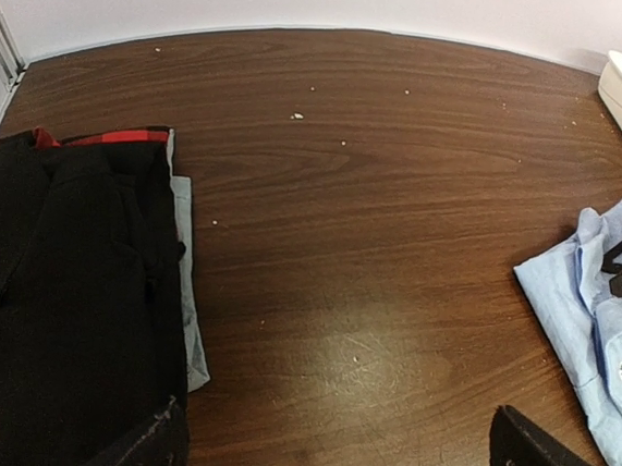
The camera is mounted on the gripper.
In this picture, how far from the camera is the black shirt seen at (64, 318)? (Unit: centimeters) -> 17 cm.
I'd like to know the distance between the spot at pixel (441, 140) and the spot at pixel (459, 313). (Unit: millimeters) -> 188 mm.
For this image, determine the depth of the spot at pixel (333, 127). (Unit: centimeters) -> 35 cm.
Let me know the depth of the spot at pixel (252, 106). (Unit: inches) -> 14 in.
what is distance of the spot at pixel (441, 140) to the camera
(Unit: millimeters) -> 365 mm.
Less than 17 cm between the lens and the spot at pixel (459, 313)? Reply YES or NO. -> NO.
